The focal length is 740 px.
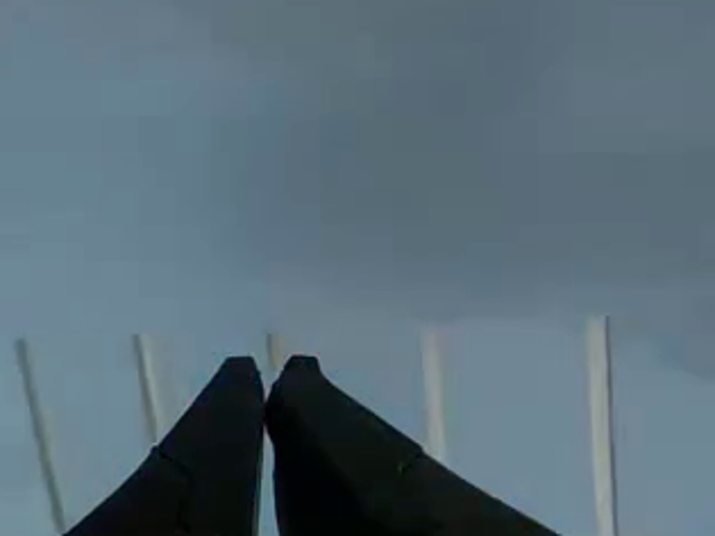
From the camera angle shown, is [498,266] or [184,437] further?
[498,266]

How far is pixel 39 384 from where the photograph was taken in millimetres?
177

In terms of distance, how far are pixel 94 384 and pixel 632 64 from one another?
0.133 meters

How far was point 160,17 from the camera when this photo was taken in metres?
0.153

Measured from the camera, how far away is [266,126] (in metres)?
0.154

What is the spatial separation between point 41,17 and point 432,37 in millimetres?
86

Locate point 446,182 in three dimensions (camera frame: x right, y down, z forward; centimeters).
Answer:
(1.6, -1.7, 15.2)

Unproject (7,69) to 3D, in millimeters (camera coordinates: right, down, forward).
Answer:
(-81, -46, 160)

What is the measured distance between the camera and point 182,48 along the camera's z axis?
0.503 ft

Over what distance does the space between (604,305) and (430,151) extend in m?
0.044

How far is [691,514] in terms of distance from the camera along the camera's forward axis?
161mm

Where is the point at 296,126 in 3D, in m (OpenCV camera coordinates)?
(-0.013, -0.029, 0.153)

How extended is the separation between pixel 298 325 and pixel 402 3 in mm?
69

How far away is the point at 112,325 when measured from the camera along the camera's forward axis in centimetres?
17.0

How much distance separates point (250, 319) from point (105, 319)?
3.6cm

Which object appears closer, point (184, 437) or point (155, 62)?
point (184, 437)

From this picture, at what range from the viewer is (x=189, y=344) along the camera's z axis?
0.168 m

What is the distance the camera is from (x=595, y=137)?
14.7 cm

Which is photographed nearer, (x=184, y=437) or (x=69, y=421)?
(x=184, y=437)

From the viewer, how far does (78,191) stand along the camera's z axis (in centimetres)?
16.4

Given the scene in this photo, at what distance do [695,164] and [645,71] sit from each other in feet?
0.062
